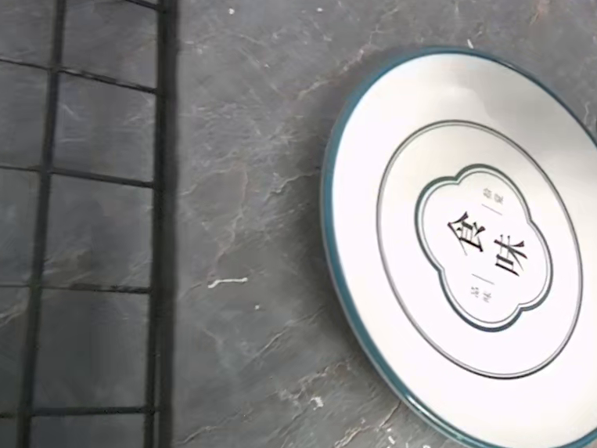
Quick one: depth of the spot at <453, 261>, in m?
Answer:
0.252 m
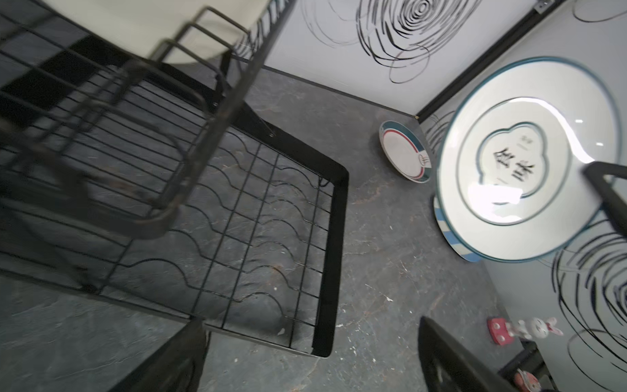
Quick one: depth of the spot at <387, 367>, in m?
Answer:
0.369 m
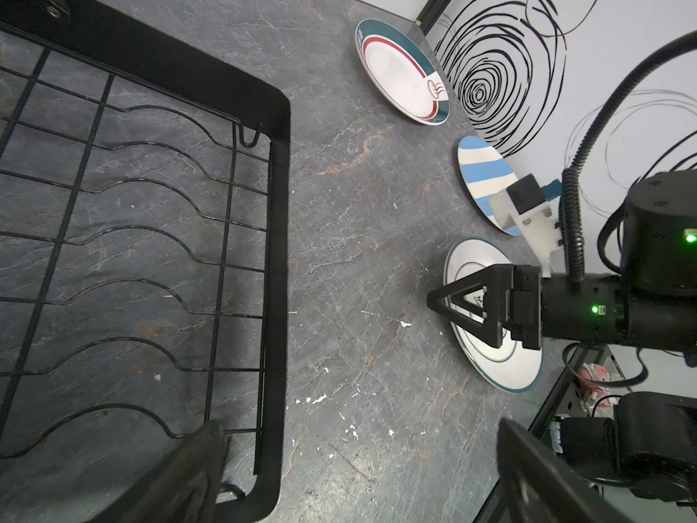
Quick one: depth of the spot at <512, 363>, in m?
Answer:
0.379 m
